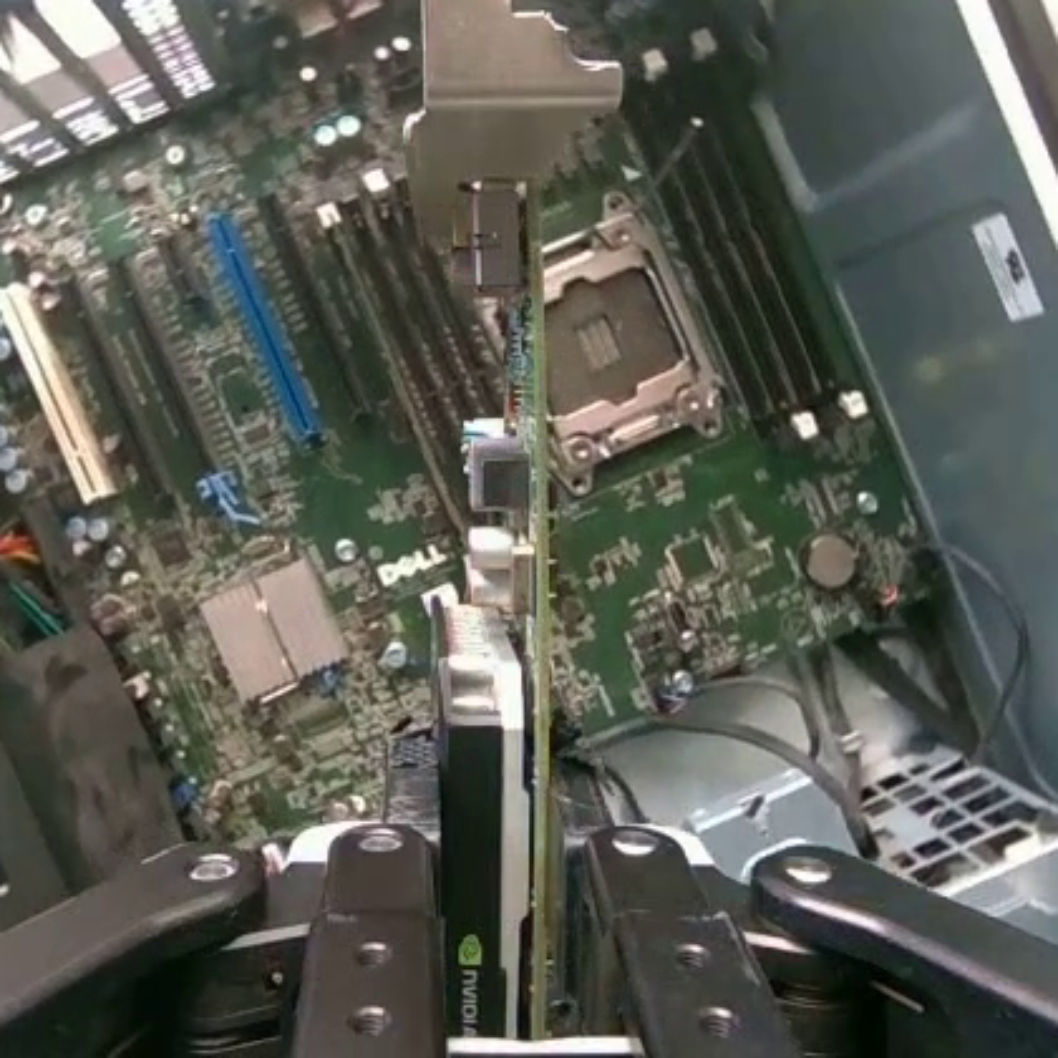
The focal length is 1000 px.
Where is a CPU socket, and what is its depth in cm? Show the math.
Position in the image: (636, 379)
Opposite edges: (558, 243), (647, 441)
Size in pixels = √((647 − 558)² + (441 − 243)²) = 217 px
Real size ≈ 8.3 cm
Distance from the camera = focal length × real size / size in pixels = 1000 × 8.3 / 217 = 38.2 cm
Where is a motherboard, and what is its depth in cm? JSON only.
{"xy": [227, 366], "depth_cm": 38.1}
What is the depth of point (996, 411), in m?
0.311
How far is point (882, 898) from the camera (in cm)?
9.4
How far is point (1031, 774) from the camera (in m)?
0.386
